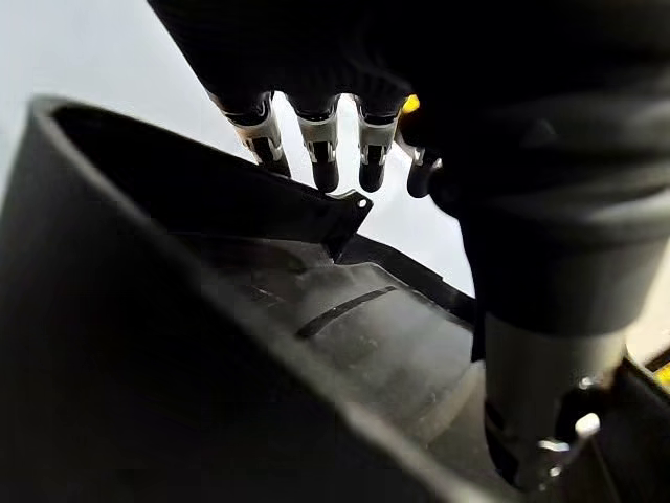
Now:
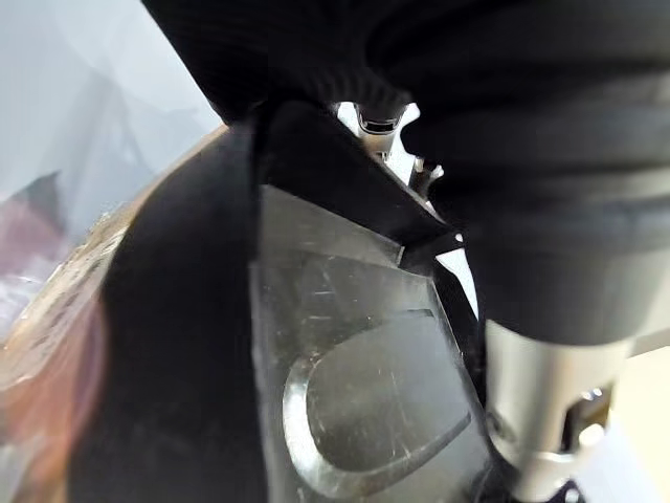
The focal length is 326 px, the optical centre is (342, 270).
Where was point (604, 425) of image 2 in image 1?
moved
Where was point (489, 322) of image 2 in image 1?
on the gripper
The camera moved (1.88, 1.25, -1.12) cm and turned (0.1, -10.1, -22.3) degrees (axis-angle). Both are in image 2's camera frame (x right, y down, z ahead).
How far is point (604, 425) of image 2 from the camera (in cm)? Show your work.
Same point in image 1: it moved, so can't triangulate
Estimated depth ≈ 7.6 cm
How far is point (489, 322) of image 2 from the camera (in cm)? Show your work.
Same point in image 1: it moves with the camera, so can't triangulate
Estimated depth ≈ 7.4 cm
